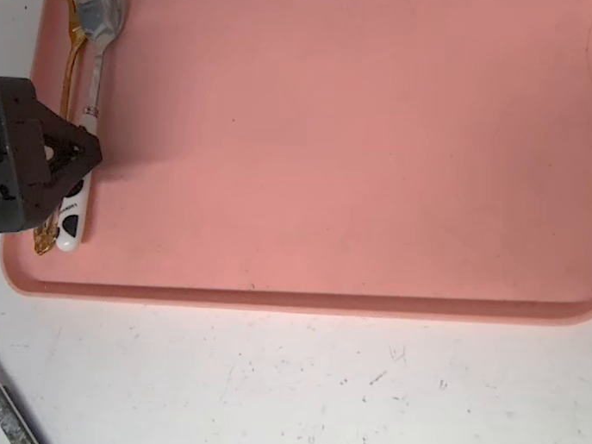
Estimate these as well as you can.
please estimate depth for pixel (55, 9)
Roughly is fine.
About 44 centimetres.
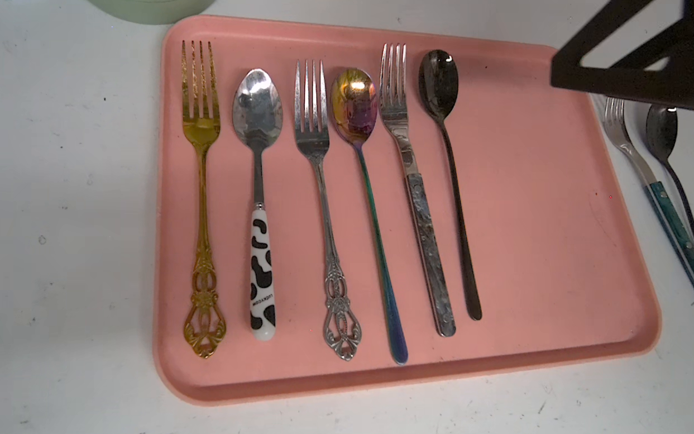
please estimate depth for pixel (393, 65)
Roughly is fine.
About 35 centimetres.
